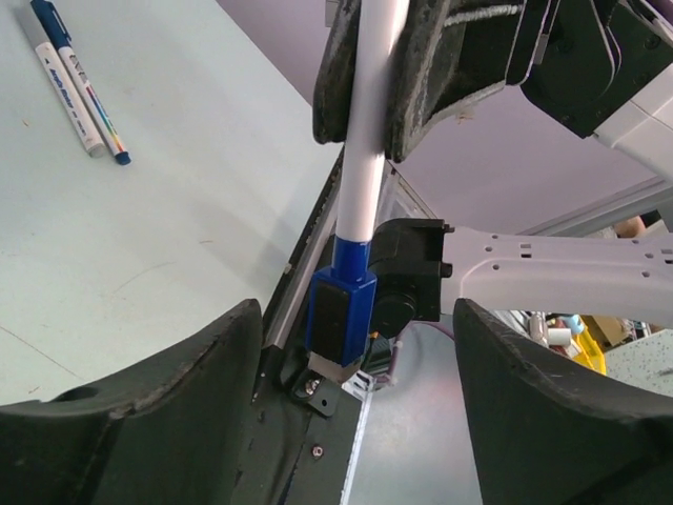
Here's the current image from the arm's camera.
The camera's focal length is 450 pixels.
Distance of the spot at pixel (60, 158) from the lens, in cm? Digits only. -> 33.8
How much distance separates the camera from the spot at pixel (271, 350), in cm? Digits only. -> 40.4
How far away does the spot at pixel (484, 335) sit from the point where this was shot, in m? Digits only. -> 0.108
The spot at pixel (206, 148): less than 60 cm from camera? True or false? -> true
